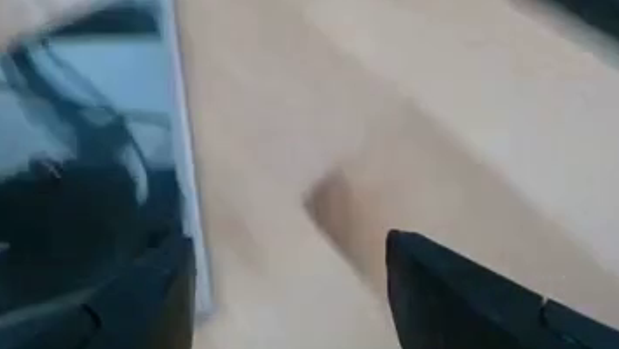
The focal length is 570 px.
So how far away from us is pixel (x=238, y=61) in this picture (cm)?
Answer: Somewhere near 20.5 centimeters.
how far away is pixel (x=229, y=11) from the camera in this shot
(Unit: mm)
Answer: I'd estimate 215 millimeters.
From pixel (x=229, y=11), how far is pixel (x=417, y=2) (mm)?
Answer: Roughly 72 millimeters in a straight line.
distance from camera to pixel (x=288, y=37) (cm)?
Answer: Around 20.1 centimeters.
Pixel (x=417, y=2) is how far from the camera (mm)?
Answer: About 188 millimeters.
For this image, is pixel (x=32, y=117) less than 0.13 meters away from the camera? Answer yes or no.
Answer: no
